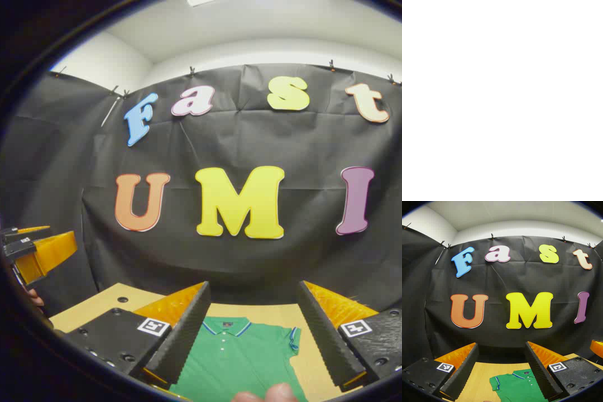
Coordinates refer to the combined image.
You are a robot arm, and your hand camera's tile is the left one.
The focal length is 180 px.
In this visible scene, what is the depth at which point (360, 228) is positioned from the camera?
19.37 inches

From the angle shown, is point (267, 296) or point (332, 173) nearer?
point (332, 173)

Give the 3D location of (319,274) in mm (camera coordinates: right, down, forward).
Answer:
(467, 357, 566)

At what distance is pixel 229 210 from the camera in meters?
0.690

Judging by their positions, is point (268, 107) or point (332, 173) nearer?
point (332, 173)

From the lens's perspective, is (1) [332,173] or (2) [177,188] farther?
(2) [177,188]

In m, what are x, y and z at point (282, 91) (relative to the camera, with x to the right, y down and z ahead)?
(0.356, -0.642, 0.681)

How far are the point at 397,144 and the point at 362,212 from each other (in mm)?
481

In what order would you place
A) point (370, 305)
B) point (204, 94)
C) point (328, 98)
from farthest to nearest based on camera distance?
1. point (204, 94)
2. point (328, 98)
3. point (370, 305)

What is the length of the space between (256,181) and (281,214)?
176 mm

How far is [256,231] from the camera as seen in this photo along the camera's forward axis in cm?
64.9

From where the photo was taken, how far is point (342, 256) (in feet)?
1.735

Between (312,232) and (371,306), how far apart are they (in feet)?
1.856

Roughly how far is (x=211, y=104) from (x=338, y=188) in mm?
741

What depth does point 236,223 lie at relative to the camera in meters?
0.676

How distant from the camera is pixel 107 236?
0.885m

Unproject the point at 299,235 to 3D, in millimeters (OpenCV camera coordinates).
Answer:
(363, 153, 590)

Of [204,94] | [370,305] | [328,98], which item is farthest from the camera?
[204,94]

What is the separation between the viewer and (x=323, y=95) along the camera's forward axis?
604mm

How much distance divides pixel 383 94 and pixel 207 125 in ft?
3.615

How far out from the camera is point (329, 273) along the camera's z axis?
0.548 metres

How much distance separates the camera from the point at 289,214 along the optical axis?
24.14 inches

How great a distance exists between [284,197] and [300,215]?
99mm
